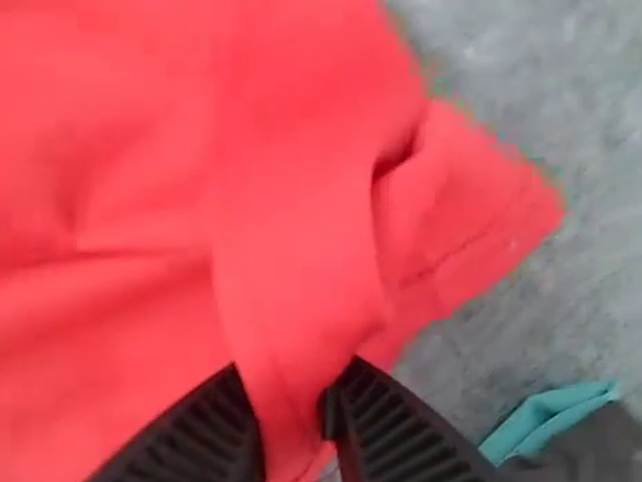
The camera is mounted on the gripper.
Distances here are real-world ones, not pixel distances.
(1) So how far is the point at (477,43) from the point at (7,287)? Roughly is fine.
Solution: Approx. 14 centimetres
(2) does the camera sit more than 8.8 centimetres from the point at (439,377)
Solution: Yes
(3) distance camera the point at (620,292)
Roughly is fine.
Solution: Approx. 21 centimetres
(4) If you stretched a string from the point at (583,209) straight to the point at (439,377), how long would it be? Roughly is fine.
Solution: Approx. 7 centimetres
